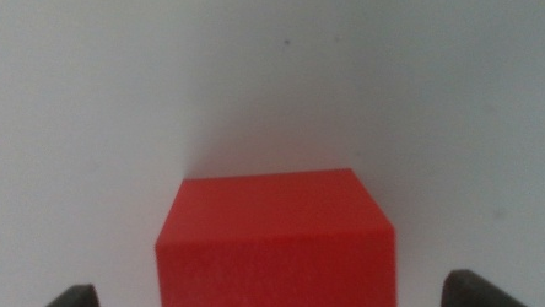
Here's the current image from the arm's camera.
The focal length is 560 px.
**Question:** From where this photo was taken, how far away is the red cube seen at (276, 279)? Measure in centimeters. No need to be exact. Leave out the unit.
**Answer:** 11

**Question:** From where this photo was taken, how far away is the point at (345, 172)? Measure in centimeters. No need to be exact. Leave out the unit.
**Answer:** 16

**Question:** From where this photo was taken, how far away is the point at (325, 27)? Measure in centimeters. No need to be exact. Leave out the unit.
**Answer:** 16

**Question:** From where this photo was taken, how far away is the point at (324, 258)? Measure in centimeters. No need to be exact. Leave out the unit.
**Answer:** 11

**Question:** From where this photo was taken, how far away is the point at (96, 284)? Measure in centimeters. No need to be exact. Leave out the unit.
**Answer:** 17

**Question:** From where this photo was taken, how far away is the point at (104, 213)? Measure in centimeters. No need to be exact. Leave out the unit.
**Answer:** 17

